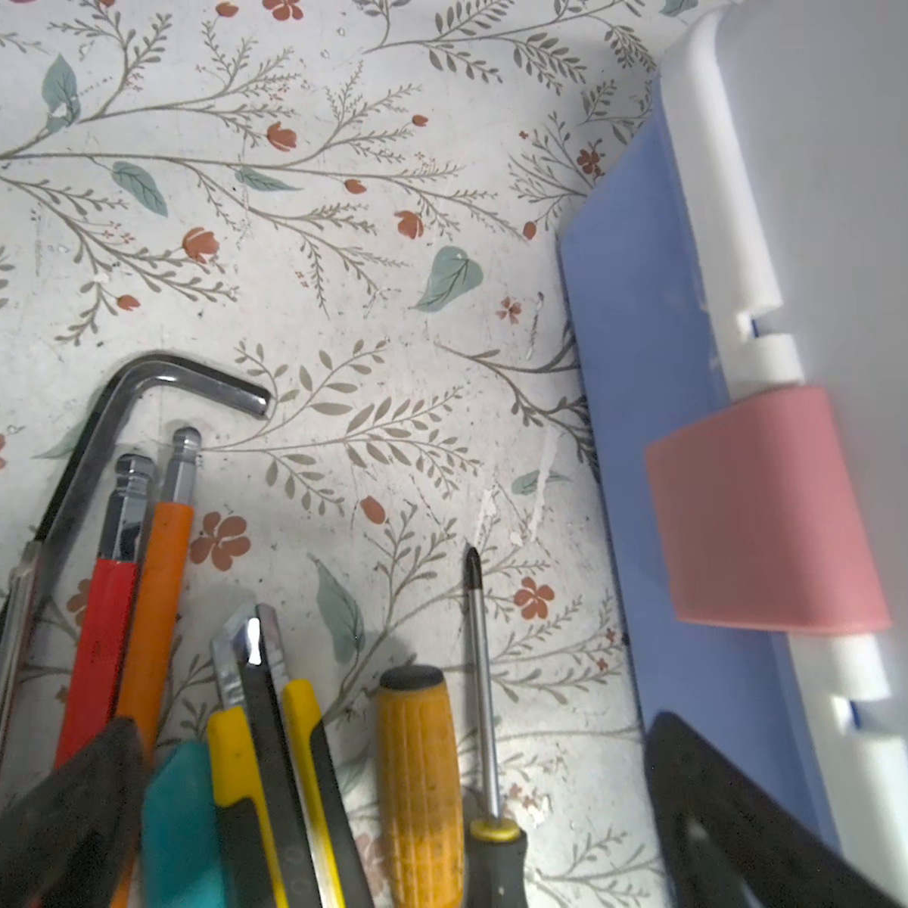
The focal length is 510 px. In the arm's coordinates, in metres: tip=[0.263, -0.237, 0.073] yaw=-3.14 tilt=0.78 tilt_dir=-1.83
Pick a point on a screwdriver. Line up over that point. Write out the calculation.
Screwdriver: at (495, 837)
Going straight down, the gripper lands at: (335, 698)
Error right in the picture ~ 0.044 m
Error up in the picture ~ -0.034 m
Picture right, in the arm's axes = (cos(yaw), sin(yaw)) = (cos(-3.14), sin(-3.14)) = (-1.000, -0.002)
Picture up, in the arm's axes = (-sin(yaw), cos(yaw)) = (0.002, -1.000)
Move = error right * picture right + error up * picture up = 0.044 * (-1.000, -0.002) + (-0.034) * (0.002, -1.000) = (-0.044, 0.034) m
New position = tip + move = (0.263, -0.237) + (-0.044, 0.034) = (0.219, -0.203) m
Length of the move = sqrt((-0.044)**2 + 0.034**2) = 0.056 m
Lined up before moving (within 0.02 m)? 0.056 >= 0.02, so no
